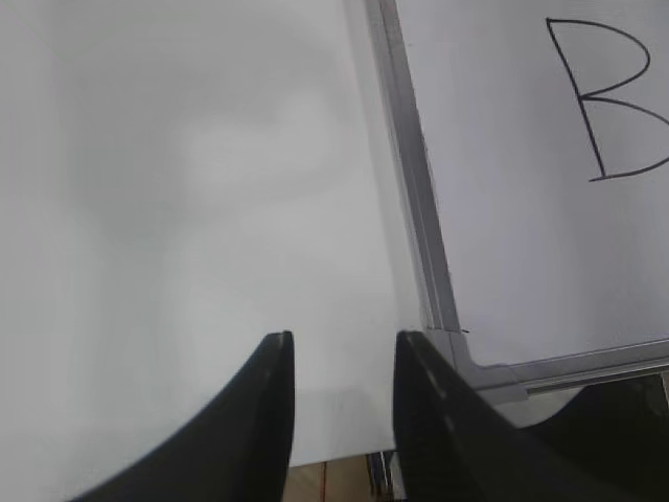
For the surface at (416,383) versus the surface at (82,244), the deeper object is the surface at (82,244).
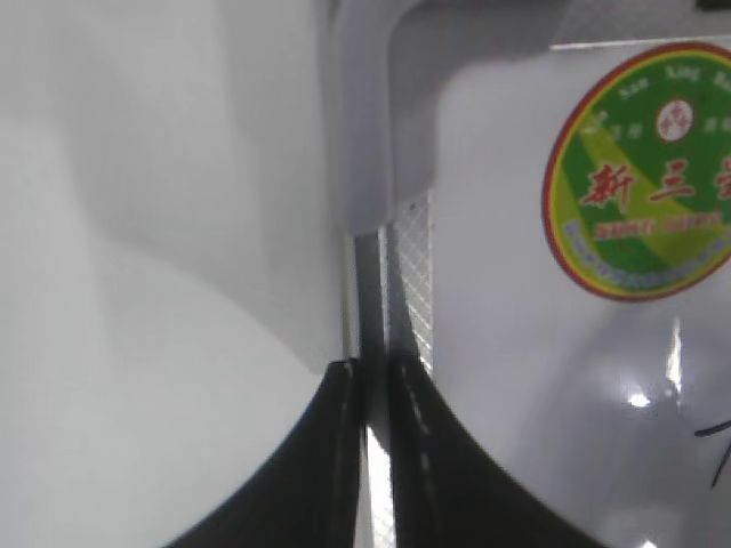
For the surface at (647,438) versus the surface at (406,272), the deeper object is the surface at (647,438).
